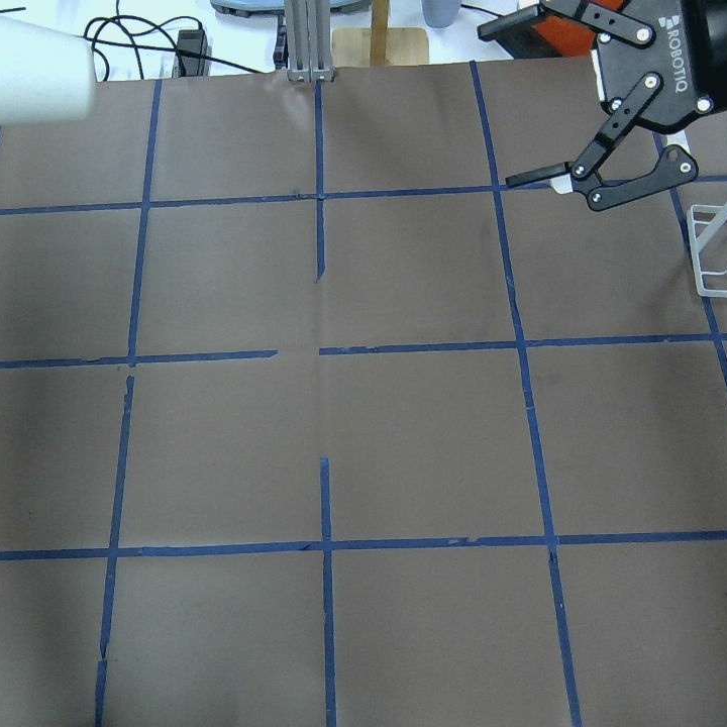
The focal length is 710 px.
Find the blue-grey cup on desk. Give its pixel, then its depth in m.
(437, 13), 1.189 m
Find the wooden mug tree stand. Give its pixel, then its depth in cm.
(381, 44), 116.9 cm
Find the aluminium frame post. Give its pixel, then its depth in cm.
(307, 22), 97.1 cm
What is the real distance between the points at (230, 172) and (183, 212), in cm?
9.1
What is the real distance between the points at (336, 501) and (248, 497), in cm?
10.1
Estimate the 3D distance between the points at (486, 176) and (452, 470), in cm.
43.0
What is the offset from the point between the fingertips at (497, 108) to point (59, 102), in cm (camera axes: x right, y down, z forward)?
-29.1, -2.1, 4.8
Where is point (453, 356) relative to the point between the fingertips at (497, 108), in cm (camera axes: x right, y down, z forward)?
6.1, 15.2, 42.6
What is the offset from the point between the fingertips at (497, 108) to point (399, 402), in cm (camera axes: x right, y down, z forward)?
-0.8, 20.7, 41.0
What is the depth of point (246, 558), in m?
0.781
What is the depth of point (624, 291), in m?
0.896
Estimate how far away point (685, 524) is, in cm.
77.3
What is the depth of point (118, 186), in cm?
100.4
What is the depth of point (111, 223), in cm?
98.4
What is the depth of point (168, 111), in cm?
105.8
